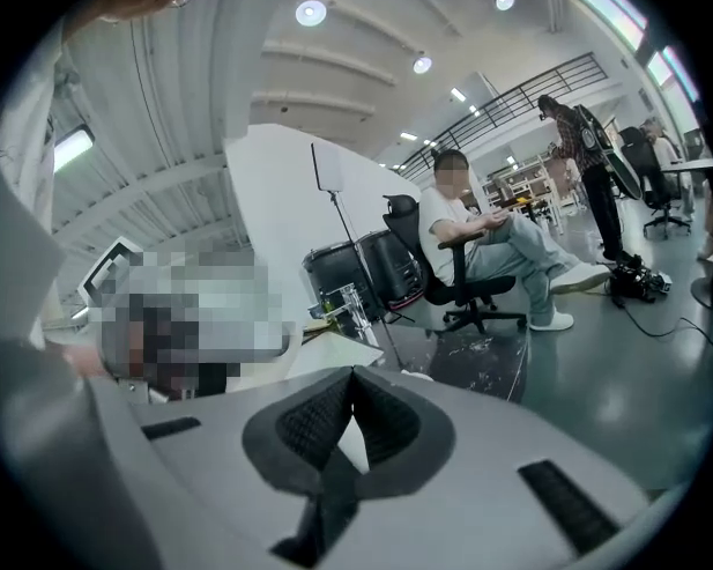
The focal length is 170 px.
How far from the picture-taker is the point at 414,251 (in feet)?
3.509

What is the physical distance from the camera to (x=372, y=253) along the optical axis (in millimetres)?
2183

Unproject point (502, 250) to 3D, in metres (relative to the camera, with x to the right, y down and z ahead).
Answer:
(0.784, -0.184, 0.774)

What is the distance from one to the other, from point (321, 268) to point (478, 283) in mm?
1341

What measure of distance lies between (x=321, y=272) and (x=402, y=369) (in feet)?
4.818

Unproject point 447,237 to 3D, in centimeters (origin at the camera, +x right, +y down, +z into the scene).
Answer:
(44.5, -22.9, 77.9)

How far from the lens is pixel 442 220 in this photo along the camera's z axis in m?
0.780

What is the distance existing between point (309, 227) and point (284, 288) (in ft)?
2.610

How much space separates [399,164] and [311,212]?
20.454ft

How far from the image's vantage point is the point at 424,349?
373mm

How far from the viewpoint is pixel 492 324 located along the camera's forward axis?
1.084 metres

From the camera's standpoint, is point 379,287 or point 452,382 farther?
point 379,287

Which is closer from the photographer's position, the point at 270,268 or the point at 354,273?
the point at 270,268

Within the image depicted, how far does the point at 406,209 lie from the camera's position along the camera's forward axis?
117.3 cm

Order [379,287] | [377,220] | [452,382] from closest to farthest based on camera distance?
1. [452,382]
2. [379,287]
3. [377,220]

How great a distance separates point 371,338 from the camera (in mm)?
552

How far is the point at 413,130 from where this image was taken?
5.005 meters

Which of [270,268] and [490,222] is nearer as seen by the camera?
[490,222]

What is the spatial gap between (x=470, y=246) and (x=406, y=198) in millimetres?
610

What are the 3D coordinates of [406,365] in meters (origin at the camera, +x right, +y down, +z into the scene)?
(0.107, 0.173, 0.348)

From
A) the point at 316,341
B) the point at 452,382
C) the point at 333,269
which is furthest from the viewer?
the point at 333,269

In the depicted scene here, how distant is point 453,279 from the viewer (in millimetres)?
934

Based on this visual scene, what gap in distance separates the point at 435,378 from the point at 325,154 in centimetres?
158.4
